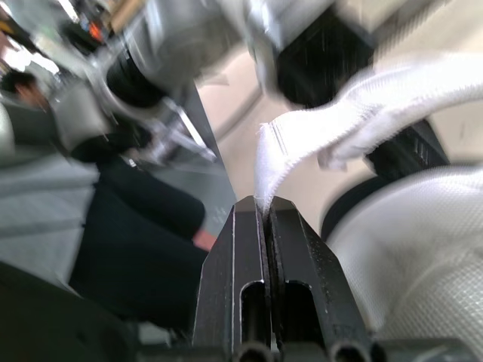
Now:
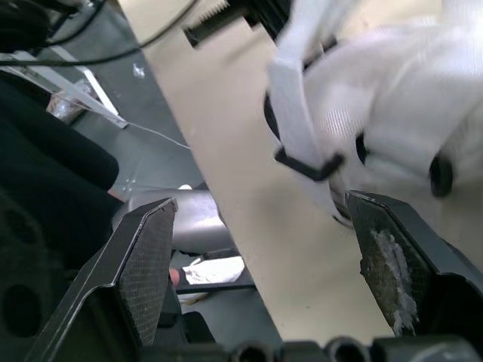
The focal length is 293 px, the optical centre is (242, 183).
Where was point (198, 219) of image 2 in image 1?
hidden
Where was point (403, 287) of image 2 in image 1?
on the gripper
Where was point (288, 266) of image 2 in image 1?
out of view
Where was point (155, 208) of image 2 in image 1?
on the gripper
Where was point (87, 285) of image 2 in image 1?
on the gripper
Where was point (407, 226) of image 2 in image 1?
on the gripper
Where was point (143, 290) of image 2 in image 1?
on the gripper
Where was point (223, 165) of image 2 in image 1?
hidden
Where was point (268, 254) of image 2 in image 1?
out of view
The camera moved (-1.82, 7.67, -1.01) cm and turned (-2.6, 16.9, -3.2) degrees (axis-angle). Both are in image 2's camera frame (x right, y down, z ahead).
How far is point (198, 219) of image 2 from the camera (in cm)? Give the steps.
Match in image 1: hidden, so can't triangulate
Depth ≈ 41.1 cm
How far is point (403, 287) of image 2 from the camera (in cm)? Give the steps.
Match in image 1: it moves with the camera, so can't triangulate
Depth ≈ 6.8 cm
